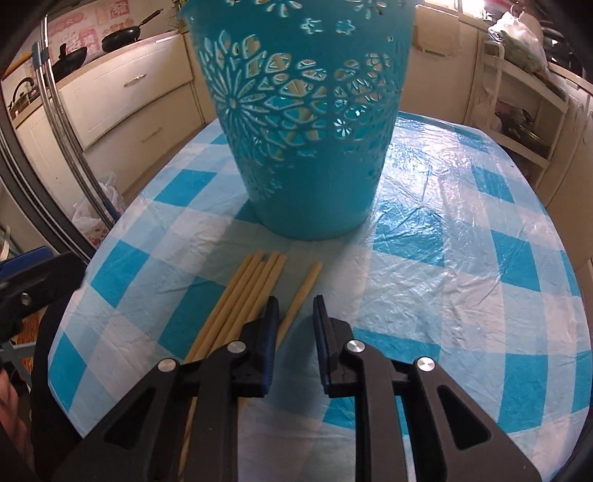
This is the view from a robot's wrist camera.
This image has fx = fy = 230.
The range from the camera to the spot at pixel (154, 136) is 94.5 centimeters.
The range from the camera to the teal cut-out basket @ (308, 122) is 8.6 centimeters.
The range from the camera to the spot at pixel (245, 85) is 7.5 centimeters.
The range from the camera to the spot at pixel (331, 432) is 8.5 centimeters.
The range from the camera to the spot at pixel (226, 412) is 4.9 centimeters.
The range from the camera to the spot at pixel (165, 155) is 108.9 centimeters.
